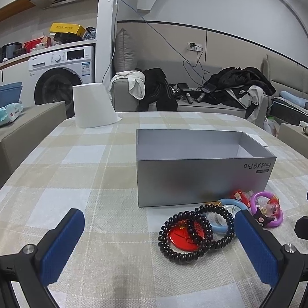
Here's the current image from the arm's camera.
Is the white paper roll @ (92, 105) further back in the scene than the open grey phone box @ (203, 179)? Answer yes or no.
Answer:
yes
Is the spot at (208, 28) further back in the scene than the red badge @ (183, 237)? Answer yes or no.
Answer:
yes
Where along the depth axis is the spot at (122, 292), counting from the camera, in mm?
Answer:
106 mm
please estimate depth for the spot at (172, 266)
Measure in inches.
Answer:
5.2 in
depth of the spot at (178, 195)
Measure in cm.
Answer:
19.7 cm
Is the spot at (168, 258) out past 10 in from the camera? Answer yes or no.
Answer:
no
